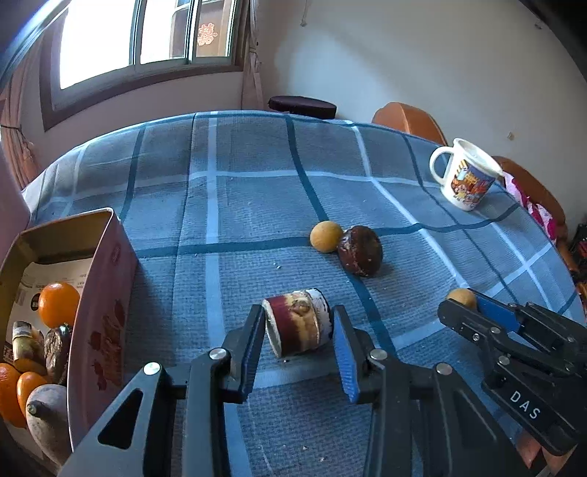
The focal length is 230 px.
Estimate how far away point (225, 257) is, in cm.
16.8
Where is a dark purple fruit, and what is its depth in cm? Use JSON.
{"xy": [359, 246], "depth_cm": 16.2}
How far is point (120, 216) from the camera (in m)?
0.185
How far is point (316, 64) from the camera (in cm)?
171.2
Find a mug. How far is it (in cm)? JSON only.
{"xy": [471, 171], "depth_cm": 24.7}
